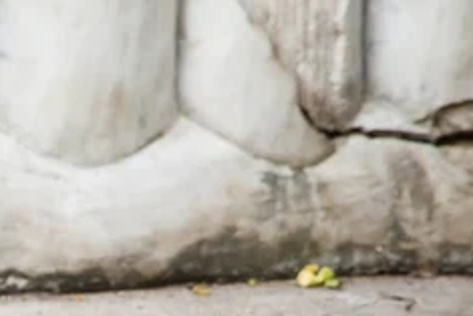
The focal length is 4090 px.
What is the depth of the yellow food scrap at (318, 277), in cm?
1748.4
